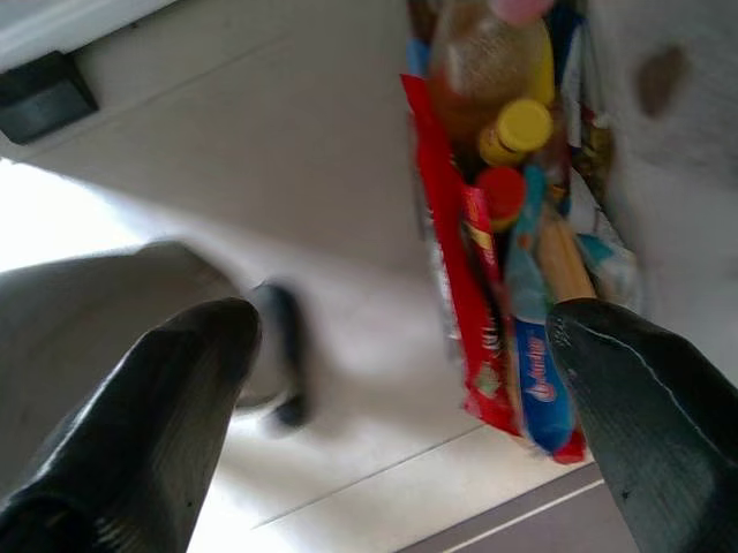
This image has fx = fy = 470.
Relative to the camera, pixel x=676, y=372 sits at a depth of 6.6 cm.
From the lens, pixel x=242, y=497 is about 64.1 cm away.
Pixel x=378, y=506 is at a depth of 65.0 cm.
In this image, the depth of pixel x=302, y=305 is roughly 63.6 cm.
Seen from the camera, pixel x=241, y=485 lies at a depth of 63.9 cm.
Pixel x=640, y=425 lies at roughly 7.0 cm from the camera.
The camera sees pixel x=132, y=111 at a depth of 62.5 cm.
